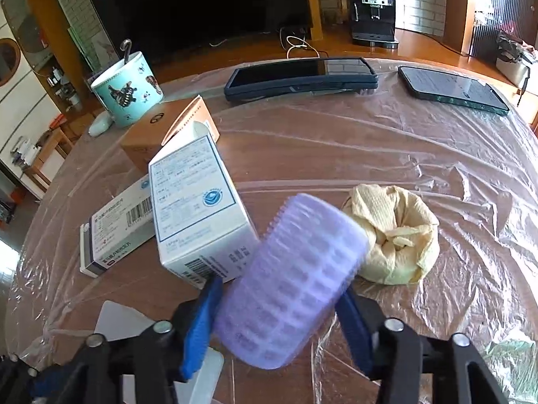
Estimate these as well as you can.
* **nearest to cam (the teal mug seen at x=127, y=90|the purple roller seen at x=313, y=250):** purple roller
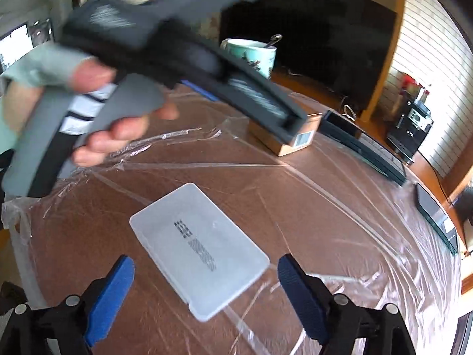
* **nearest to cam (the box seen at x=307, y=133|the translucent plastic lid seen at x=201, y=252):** translucent plastic lid
